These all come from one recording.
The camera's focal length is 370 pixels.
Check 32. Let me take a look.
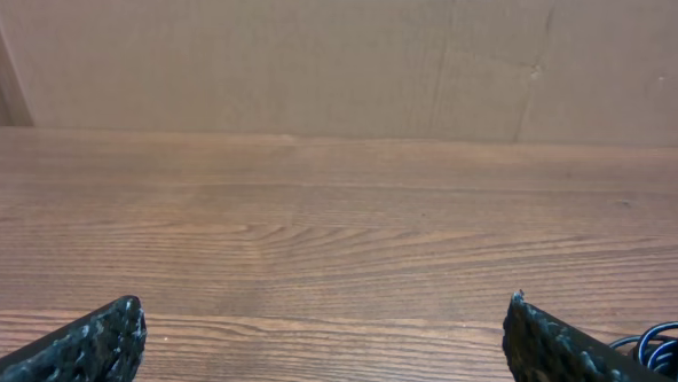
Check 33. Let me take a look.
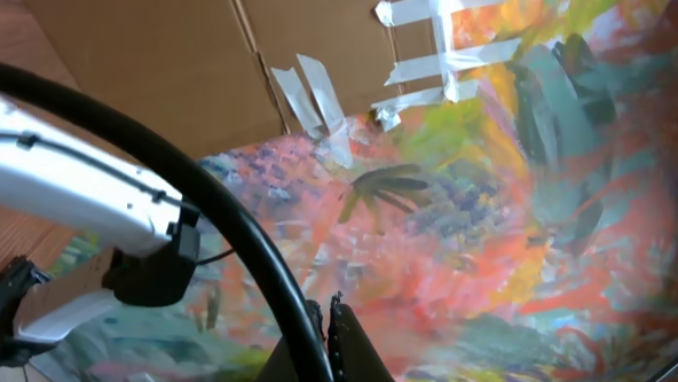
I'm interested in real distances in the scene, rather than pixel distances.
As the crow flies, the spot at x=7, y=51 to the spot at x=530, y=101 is 46in.
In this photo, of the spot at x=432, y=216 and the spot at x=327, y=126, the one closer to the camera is the spot at x=327, y=126.
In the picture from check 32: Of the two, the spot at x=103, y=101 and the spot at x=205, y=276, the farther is the spot at x=103, y=101.
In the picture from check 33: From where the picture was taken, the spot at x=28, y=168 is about 10in away.
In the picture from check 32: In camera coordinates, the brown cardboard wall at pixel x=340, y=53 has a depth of 22in.
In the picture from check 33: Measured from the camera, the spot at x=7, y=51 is 27in away.
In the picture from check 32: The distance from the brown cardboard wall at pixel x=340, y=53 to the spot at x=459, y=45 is 7in.
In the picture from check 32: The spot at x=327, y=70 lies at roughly 23in from the camera.
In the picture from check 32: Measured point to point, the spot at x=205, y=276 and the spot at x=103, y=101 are 17in apart.
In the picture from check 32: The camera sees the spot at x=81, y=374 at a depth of 3in.
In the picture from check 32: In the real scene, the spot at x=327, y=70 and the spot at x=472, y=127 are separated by 10in, point to point.
